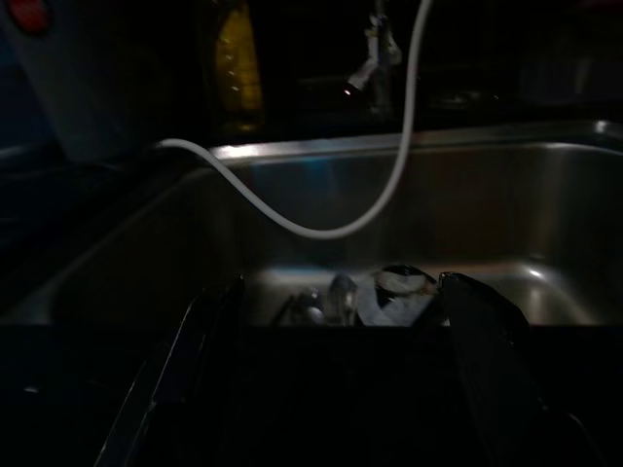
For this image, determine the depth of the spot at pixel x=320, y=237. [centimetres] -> 50.2 centimetres.
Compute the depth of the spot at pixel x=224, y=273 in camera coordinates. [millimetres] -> 541 millimetres.
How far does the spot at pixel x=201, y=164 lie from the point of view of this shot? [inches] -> 20.1 inches.
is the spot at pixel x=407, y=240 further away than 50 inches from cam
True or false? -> False.
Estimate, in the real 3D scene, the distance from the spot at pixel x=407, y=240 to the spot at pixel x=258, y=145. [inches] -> 9.5 inches.
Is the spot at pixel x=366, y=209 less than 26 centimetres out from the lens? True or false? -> False.
